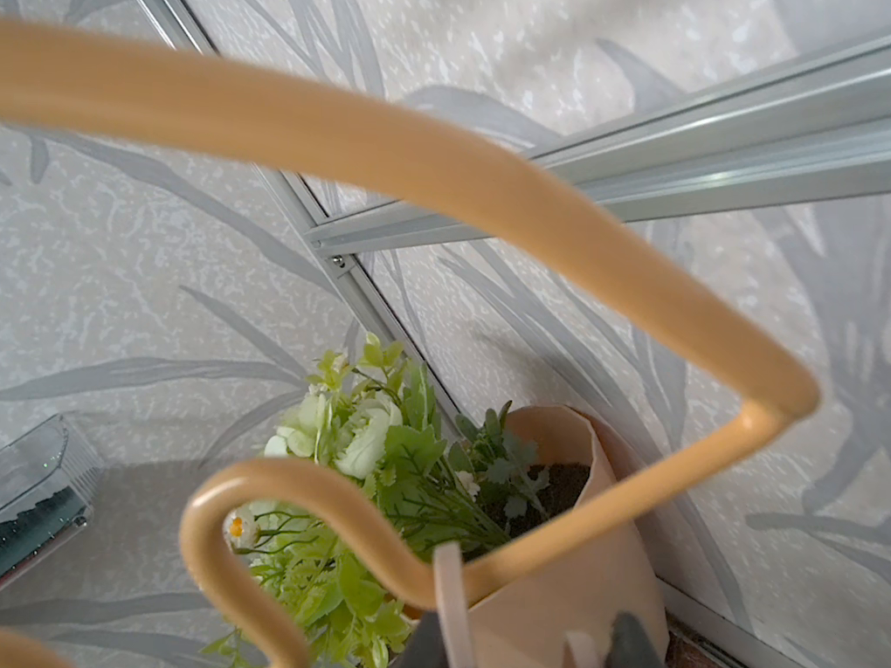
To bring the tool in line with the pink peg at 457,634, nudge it left.
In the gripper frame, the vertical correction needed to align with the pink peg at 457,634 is 1 cm up.
